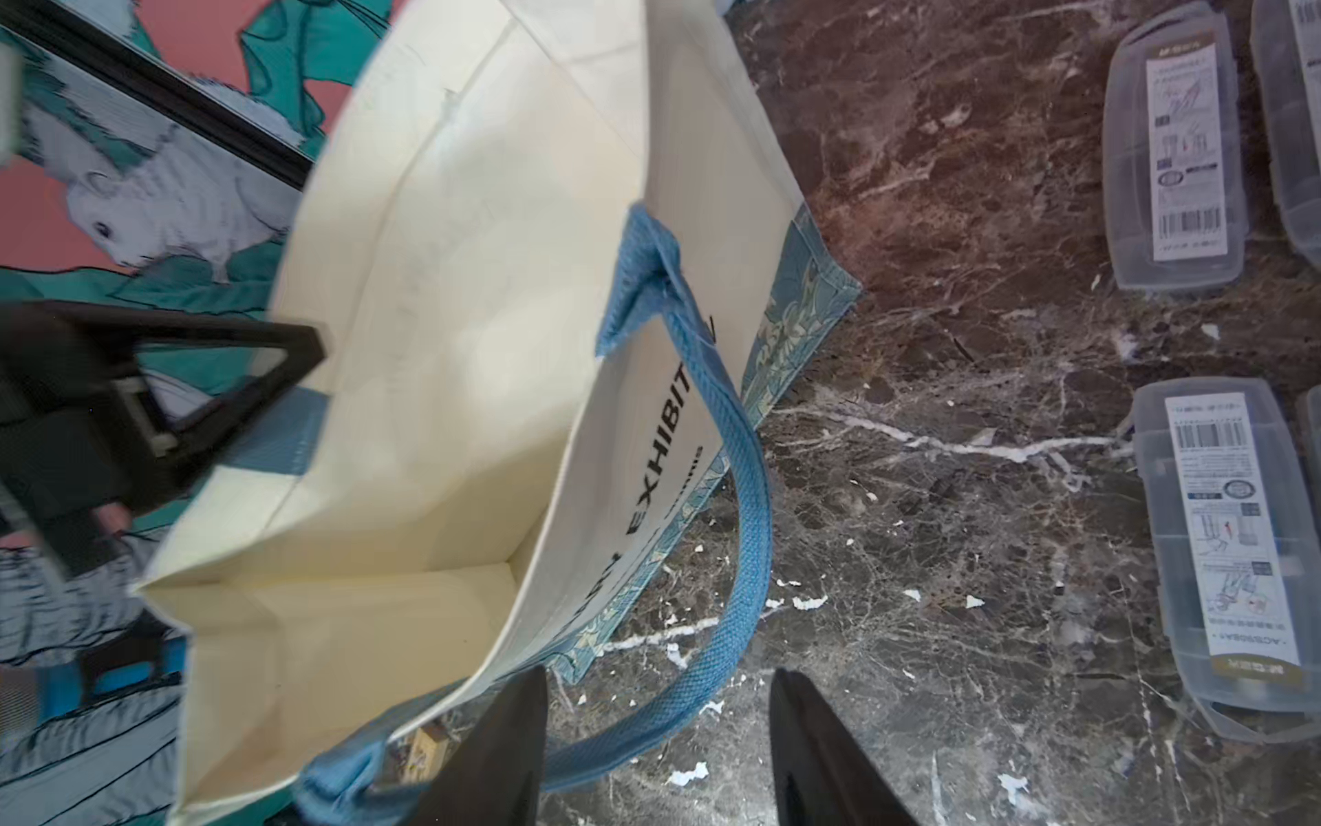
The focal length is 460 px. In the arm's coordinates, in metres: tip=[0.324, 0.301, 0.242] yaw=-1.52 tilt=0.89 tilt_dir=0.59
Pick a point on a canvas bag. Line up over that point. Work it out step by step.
Canvas bag: at (497, 144)
Where the gripper would land: (854, 606)
Gap right in the picture ≈ -0.102 m
Gap up in the picture ≈ 0.195 m
Picture right, in the arm's axes = (cos(yaw), sin(yaw)) = (cos(-1.52), sin(-1.52)) = (0.051, -0.999)
Picture up, in the arm's axes = (-sin(yaw), cos(yaw)) = (0.999, 0.051)
Move = gap right × picture right + gap up × picture up = -0.102 × (0.051, -0.999) + 0.195 × (0.999, 0.051) = (0.190, 0.112) m
Goal = tip + move = (0.324, 0.301) + (0.190, 0.112) = (0.514, 0.413) m
Length of the move = √(0.190² + 0.112²) = 0.221 m
Lined up before the move (within 0.02 m)? 0.221 ≥ 0.02, so no
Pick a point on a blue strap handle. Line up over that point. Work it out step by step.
Blue strap handle: at (649, 299)
Where the gripper would land: (854, 606)
Gap right in the picture ≈ 0.004 m
Gap up in the picture ≈ 0.076 m
Picture right, in the arm's axes = (cos(yaw), sin(yaw)) = (cos(-1.52), sin(-1.52)) = (0.051, -0.999)
Picture up, in the arm's axes = (-sin(yaw), cos(yaw)) = (0.999, 0.051)
Move = gap right × picture right + gap up × picture up = 0.004 × (0.051, -0.999) + 0.076 × (0.999, 0.051) = (0.076, 0.000) m
Goal = tip + move = (0.324, 0.301) + (0.076, 0.000) = (0.400, 0.301) m
Length of the move = √(0.076² + 0.000²) = 0.076 m
Lined up before the move (within 0.02 m)? 0.076 ≥ 0.02, so no
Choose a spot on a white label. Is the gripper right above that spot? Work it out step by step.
White label: at (1190, 233)
Where the gripper would land: (854, 606)
Gap right in the picture ≈ 0.169 m
Gap up in the picture ≈ 0.168 m
Picture right, in the arm's axes = (cos(yaw), sin(yaw)) = (cos(-1.52), sin(-1.52)) = (0.051, -0.999)
Picture up, in the arm's axes = (-sin(yaw), cos(yaw)) = (0.999, 0.051)
Move = gap right × picture right + gap up × picture up = 0.169 × (0.051, -0.999) + 0.168 × (0.999, 0.051) = (0.176, -0.160) m
Goal = tip + move = (0.324, 0.301) + (0.176, -0.160) = (0.500, 0.141) m
Length of the move = √(0.176² + (-0.160)²) = 0.238 m
Lined up (within 0.02 m)? 0.238 ≥ 0.02, so no
